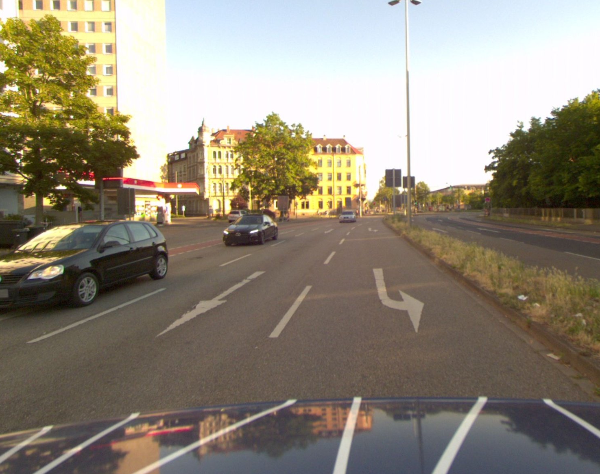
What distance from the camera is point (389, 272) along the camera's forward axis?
366 inches

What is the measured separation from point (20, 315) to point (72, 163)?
15.4m

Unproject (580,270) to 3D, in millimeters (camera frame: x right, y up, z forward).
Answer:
(7030, -867, 8314)

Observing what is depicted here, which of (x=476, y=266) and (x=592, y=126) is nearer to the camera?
(x=476, y=266)

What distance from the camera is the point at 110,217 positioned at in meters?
25.7

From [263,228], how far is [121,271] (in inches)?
406

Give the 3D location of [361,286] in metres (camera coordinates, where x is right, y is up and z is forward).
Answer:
(1.36, -1.05, 7.87)

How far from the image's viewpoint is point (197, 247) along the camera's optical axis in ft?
62.8

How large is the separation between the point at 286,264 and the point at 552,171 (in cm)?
2979

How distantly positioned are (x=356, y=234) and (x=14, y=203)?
2140cm

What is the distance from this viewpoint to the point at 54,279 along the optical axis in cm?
670

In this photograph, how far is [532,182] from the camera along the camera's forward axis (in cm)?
3127

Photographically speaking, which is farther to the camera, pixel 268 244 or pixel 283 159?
pixel 283 159

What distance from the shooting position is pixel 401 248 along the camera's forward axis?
1439cm

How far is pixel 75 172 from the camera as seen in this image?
19229mm

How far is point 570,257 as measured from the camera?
34.0 feet

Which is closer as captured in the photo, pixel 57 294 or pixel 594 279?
pixel 57 294

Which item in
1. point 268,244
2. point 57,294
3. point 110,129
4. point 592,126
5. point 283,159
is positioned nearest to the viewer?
point 57,294

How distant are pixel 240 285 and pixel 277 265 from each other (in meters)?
2.77

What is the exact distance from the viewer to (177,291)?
8584mm

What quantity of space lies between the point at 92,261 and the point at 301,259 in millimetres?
6387

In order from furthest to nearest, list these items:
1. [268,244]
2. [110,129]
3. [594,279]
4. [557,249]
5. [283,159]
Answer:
1. [283,159]
2. [110,129]
3. [268,244]
4. [557,249]
5. [594,279]

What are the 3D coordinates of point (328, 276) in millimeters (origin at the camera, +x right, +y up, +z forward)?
(794, -969, 9282)
